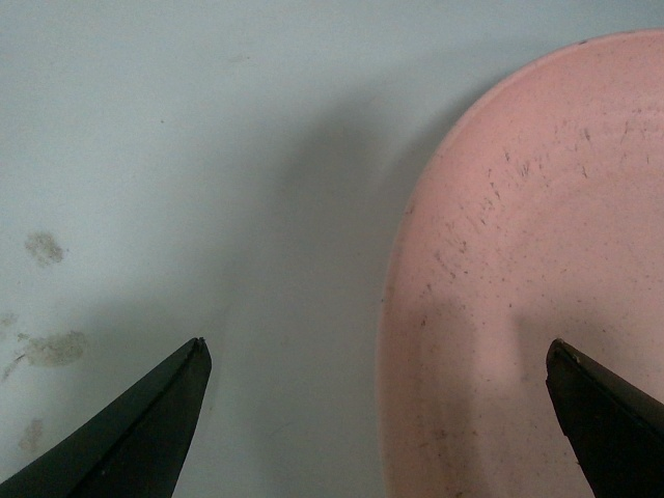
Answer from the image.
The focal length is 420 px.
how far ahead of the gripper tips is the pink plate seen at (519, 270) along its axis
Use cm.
3.0cm

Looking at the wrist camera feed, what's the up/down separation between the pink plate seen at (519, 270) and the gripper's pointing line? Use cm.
Up: 0.2cm

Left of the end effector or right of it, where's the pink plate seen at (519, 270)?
Right

